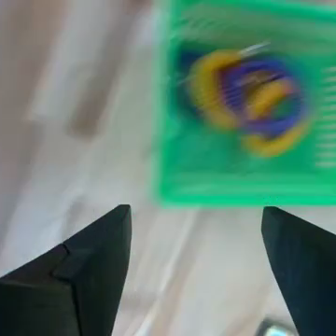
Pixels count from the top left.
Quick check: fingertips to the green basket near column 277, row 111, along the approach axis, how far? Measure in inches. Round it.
Roughly 4 in ahead of the tips.

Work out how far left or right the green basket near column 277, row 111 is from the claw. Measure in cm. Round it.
6 cm right, more or less.

